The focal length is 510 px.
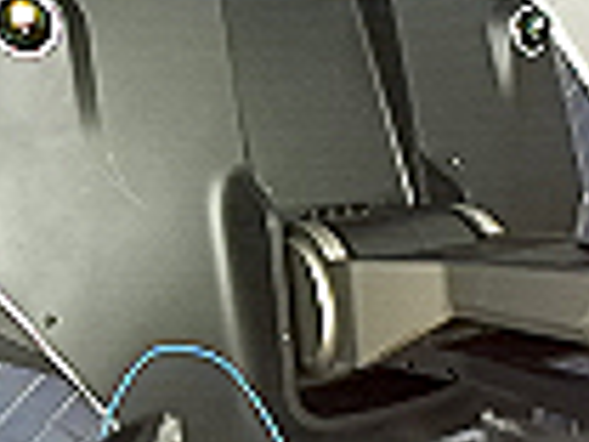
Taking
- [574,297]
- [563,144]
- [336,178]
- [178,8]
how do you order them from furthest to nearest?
[563,144]
[336,178]
[178,8]
[574,297]

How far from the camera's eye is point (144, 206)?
0.399m

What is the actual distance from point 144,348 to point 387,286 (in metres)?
0.194

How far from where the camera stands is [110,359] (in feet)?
1.217

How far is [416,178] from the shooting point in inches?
21.28

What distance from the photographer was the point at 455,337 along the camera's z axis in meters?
0.311

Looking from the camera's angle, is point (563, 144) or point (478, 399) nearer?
point (478, 399)

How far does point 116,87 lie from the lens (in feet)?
1.325

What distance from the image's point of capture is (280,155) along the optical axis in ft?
1.626

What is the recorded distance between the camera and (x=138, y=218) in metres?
0.396

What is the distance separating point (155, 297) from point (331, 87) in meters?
0.288

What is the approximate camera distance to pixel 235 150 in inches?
17.36

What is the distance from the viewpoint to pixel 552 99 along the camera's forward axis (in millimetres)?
628

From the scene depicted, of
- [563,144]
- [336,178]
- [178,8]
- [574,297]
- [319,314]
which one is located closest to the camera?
[574,297]

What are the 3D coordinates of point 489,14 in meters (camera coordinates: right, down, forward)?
(0.215, -0.230, 0.601)

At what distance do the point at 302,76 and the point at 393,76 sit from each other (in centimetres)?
9.6

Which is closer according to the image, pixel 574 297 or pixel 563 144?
pixel 574 297

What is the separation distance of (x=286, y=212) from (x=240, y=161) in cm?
7.4

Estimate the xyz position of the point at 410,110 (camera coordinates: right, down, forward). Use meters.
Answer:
(0.116, -0.112, 0.537)

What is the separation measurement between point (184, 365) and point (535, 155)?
1.492ft

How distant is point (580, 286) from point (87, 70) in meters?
0.362

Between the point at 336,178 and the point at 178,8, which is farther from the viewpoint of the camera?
the point at 336,178

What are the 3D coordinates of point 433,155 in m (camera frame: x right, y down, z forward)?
(0.138, -0.066, 0.537)
